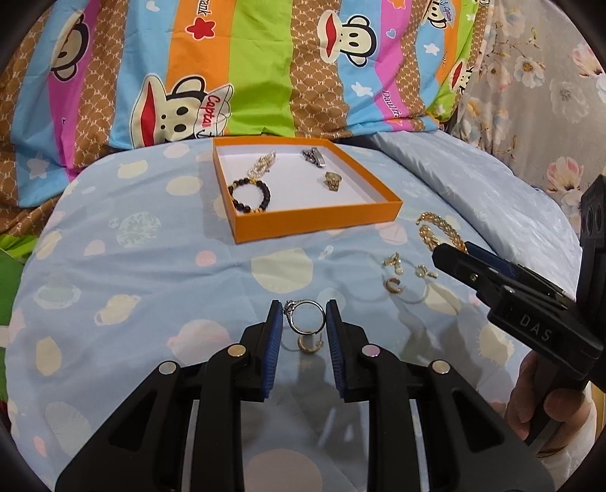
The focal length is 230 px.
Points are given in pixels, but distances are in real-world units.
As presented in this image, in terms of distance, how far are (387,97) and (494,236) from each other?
513 millimetres

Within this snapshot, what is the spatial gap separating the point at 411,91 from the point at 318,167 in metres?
0.569

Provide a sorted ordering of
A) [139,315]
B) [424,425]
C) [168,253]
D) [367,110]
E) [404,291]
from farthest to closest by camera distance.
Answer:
[367,110] > [404,291] > [168,253] > [139,315] > [424,425]

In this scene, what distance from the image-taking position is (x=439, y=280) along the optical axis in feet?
0.745

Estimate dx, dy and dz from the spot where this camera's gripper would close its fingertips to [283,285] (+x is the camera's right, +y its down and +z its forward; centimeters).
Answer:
(-1.6, -0.3, 5.8)

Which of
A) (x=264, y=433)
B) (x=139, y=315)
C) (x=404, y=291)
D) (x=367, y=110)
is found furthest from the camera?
(x=367, y=110)

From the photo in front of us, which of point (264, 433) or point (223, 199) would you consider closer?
point (264, 433)

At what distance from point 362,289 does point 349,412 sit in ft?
0.353

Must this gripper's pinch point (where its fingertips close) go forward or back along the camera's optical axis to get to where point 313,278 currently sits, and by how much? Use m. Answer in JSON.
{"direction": "forward", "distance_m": 0.069}

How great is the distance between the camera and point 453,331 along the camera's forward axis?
0.592 ft

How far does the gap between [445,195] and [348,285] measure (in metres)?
0.325

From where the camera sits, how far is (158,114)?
31.9 centimetres

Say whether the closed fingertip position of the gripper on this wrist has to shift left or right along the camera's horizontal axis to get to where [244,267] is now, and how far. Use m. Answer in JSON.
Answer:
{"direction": "left", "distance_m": 0.049}

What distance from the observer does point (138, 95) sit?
0.951 ft

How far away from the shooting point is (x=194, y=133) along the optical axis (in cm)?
37.6

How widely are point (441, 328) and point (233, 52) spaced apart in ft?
1.922

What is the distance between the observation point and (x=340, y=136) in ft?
1.614

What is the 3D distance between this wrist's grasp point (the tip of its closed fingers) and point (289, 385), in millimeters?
57

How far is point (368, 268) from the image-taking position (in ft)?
0.723

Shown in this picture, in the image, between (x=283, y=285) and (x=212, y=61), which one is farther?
(x=212, y=61)

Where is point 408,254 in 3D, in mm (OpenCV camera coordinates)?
(121, 10, 249)

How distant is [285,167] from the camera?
1.112ft

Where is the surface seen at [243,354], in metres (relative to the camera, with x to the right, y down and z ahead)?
(-0.021, 0.038, 0.074)

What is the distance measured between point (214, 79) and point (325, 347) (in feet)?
1.613

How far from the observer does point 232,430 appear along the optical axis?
42 millimetres

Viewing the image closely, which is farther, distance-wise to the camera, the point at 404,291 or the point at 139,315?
the point at 404,291

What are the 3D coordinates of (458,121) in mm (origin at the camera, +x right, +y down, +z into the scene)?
(775, -619, 842)
